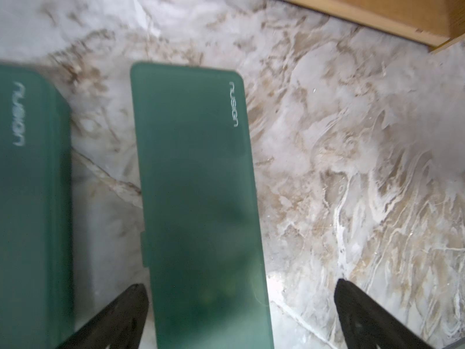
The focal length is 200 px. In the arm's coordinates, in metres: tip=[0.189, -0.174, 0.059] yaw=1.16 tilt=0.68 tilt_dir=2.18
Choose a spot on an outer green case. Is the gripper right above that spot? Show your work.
Outer green case: at (203, 258)
Where the gripper would land: (226, 275)
Offset right in the picture: about -0.014 m
Offset up in the picture: about 0.010 m
Picture right, in the arm's axes = (cos(yaw), sin(yaw)) = (cos(1.16), sin(1.16)) = (0.399, 0.917)
Picture up, in the arm's axes = (-sin(yaw), cos(yaw)) = (-0.917, 0.399)
Move = offset right * picture right + offset up * picture up = -0.014 * (0.399, 0.917) + 0.010 * (-0.917, 0.399) = (-0.015, -0.009) m
Goal = tip + move = (0.189, -0.174) + (-0.015, -0.009) = (0.174, -0.183) m
Length of the move = sqrt((-0.015)^2 + (-0.009)^2) = 0.017 m
Lined up (within 0.02 m)? 0.017 < 0.02, so yes
